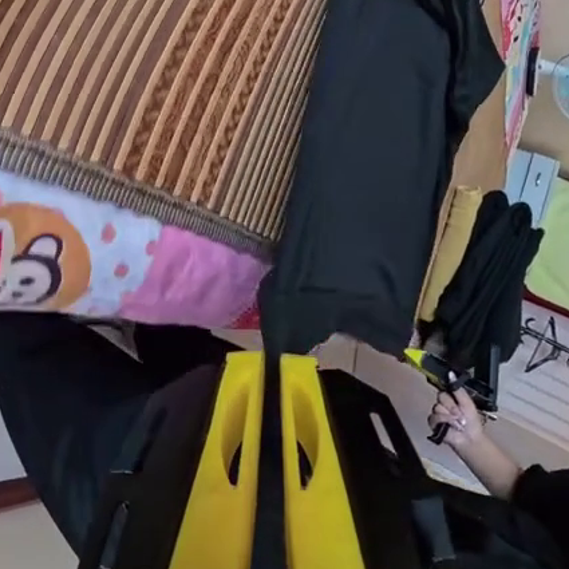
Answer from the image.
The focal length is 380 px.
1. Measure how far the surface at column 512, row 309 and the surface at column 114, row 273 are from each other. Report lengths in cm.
about 102.0 centimeters
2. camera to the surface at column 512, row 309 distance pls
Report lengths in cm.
about 92.6 centimeters
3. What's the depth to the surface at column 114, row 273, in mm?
about 197 millimeters
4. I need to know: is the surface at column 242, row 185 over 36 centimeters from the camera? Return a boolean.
false
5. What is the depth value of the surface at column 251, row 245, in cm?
about 28.5 centimeters
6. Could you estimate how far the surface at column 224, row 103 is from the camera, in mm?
about 220 millimeters
